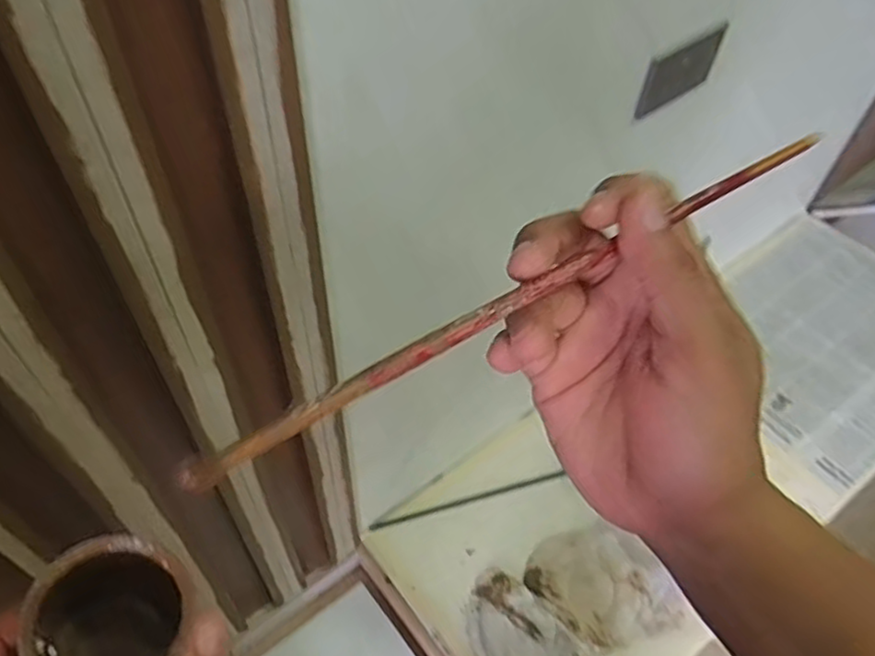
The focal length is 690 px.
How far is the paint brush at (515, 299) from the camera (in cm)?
24.2
